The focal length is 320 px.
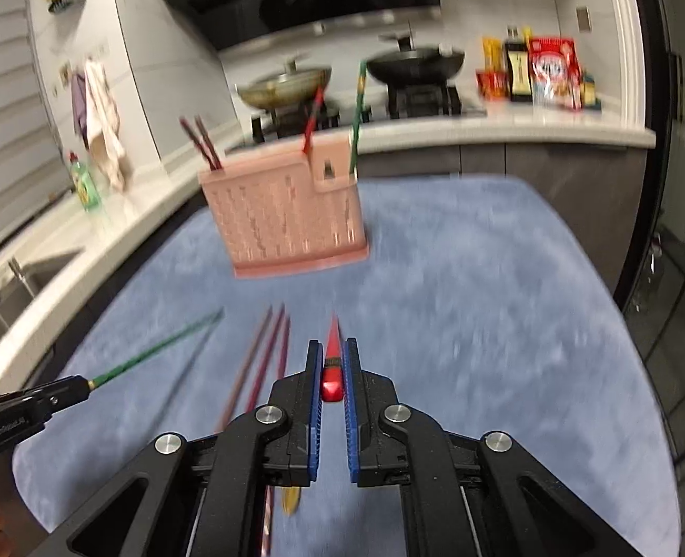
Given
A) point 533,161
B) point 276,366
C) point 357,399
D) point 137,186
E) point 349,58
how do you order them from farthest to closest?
1. point 349,58
2. point 137,186
3. point 533,161
4. point 276,366
5. point 357,399

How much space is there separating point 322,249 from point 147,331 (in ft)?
0.837

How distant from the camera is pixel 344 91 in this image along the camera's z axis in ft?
3.785

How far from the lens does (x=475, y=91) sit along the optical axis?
41.34 inches

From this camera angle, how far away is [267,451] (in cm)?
6.6

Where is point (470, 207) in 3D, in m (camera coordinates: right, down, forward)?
(0.196, -0.108, 0.467)

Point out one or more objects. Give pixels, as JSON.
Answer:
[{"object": "sink", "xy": [11, 286]}, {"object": "red chopstick", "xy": [332, 365]}]

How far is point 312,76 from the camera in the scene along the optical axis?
84.0cm

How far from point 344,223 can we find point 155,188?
25.82 inches

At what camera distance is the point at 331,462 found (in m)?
0.214

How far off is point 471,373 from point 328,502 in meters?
0.153

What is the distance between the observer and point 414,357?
0.911 feet

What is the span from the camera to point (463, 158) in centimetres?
72.1

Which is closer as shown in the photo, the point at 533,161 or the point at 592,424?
the point at 592,424

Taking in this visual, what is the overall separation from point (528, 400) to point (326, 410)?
16.5cm

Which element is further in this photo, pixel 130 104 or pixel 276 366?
pixel 130 104

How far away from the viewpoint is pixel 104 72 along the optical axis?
24.69 inches

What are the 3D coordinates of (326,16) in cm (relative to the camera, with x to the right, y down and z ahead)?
(-5.0, -94.7, 90.1)
